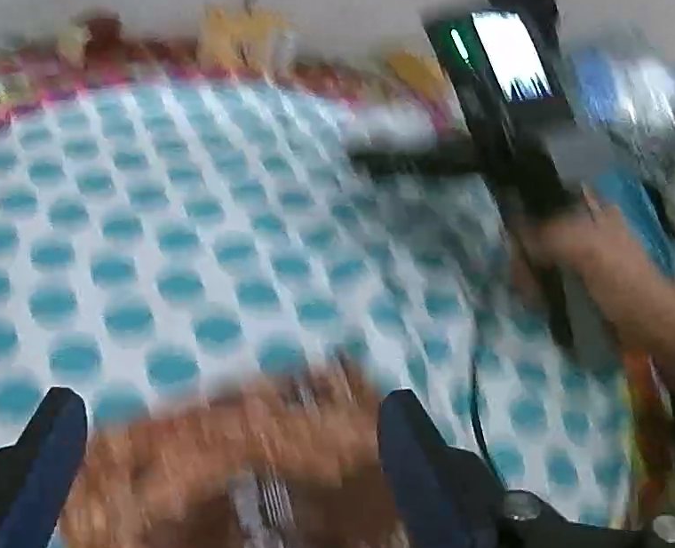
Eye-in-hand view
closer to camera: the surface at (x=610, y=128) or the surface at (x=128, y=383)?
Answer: The surface at (x=128, y=383)
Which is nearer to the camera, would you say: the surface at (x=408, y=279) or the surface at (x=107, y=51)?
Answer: The surface at (x=408, y=279)
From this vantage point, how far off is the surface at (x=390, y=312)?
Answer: About 30.4 cm
